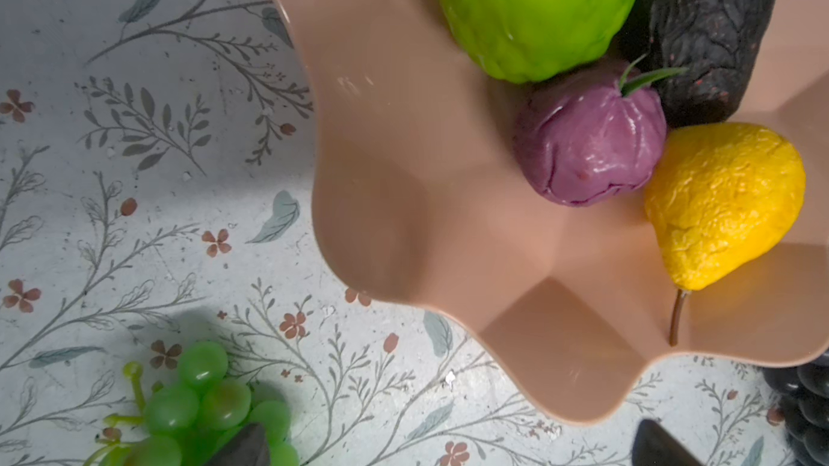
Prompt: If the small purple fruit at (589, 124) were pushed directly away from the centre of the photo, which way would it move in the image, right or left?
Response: Right.

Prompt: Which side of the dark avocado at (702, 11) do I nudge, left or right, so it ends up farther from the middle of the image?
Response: Left.

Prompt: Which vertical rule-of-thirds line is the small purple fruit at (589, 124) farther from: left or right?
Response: Left.

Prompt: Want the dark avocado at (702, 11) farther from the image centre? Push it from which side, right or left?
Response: Left.

